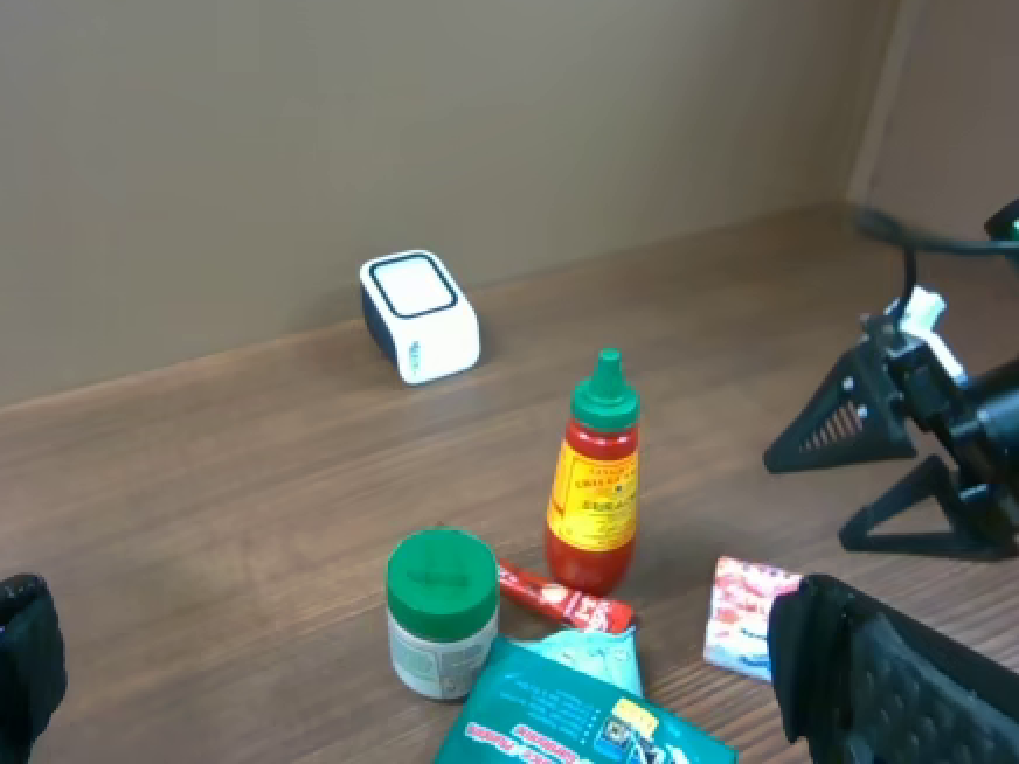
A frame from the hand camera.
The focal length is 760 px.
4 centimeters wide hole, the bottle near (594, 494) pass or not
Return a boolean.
false
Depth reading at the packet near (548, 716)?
39.4 centimeters
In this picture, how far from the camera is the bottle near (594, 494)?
47.2 centimeters
